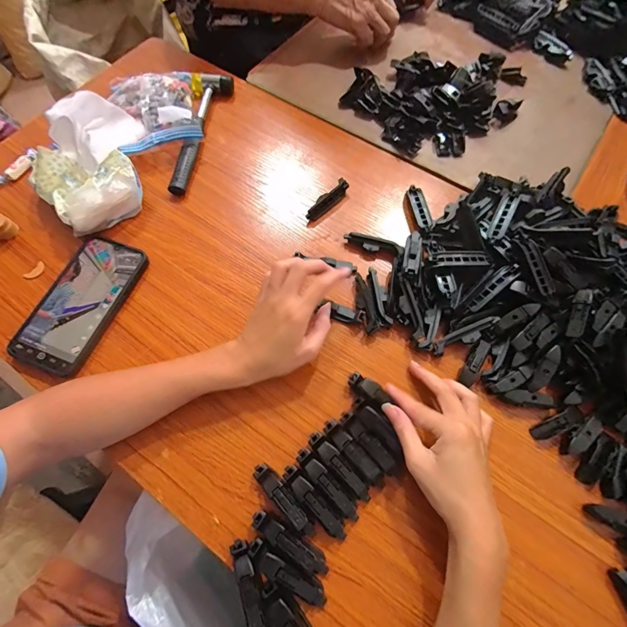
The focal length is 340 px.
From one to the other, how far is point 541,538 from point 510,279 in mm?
243

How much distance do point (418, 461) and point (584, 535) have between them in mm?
169

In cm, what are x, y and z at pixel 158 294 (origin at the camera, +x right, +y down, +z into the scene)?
(-18.3, -2.2, 40.4)

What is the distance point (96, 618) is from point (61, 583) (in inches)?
2.39

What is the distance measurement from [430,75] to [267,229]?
34.7cm

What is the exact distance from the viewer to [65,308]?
38.5 cm

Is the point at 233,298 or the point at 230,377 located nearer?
the point at 230,377

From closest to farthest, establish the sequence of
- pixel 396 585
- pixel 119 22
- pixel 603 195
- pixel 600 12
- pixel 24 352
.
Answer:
pixel 396 585 < pixel 24 352 < pixel 603 195 < pixel 600 12 < pixel 119 22

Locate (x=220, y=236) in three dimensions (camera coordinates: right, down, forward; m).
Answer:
(-0.119, -0.098, 0.435)

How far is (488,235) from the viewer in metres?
0.39

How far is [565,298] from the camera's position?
0.36m

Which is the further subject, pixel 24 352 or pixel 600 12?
pixel 600 12

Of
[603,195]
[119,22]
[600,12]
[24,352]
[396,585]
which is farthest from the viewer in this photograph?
[119,22]

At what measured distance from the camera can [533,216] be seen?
1.288ft

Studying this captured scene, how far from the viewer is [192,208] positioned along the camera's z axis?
45.3 centimetres

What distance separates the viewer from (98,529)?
0.43 m

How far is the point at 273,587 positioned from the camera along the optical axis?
0.925 ft

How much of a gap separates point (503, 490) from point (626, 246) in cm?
32.4

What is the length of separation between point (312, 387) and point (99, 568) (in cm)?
36.1

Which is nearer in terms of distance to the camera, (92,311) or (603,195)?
(92,311)

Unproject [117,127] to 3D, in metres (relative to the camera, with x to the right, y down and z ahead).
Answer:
(-0.236, -0.224, 0.412)

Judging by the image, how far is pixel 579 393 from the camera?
0.34m

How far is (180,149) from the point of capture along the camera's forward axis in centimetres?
47.6
